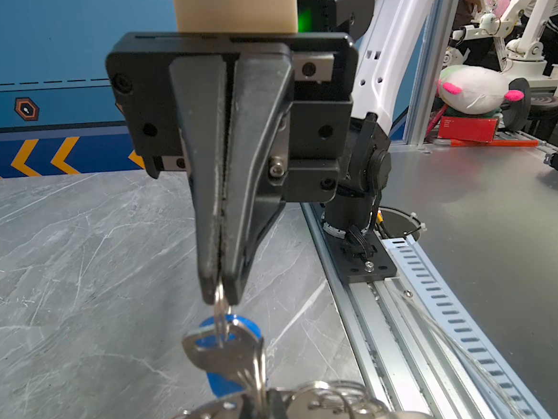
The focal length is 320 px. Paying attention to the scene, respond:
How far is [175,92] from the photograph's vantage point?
0.112 m

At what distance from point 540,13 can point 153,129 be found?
130.2cm

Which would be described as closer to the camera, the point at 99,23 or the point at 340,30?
the point at 340,30

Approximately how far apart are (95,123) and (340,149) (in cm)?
65.4

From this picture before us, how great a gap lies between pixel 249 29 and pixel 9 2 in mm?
667

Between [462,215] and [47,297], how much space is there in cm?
57.0

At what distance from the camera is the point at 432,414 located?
257 mm

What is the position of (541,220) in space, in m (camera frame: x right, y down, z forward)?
(0.381, 0.016, 0.487)

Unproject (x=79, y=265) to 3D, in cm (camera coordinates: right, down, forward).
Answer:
(-25.6, 6.7, 39.5)

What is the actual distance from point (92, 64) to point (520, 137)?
93.3cm

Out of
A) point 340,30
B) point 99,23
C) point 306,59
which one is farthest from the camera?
point 99,23

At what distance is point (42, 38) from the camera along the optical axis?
574mm

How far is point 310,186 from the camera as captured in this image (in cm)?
16.1

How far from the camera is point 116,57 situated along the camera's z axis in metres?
0.122

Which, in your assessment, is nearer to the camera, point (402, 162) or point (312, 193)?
point (312, 193)

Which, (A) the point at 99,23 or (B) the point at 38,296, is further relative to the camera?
(A) the point at 99,23

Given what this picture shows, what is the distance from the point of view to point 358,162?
354mm

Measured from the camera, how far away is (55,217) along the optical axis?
19.20 inches

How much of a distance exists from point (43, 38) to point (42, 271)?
429mm

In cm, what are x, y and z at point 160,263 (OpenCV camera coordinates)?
(-15.3, 6.5, 40.2)

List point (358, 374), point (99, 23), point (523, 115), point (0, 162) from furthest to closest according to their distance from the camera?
1. point (523, 115)
2. point (0, 162)
3. point (99, 23)
4. point (358, 374)

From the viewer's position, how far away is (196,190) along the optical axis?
9.6 cm

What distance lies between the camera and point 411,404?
0.264 metres
